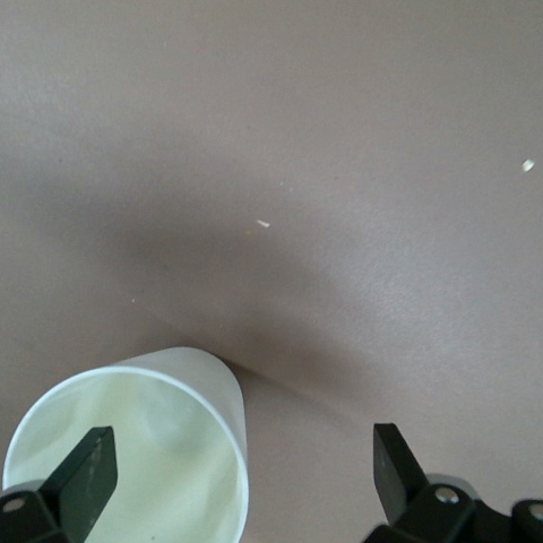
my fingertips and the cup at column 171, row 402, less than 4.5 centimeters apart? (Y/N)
N

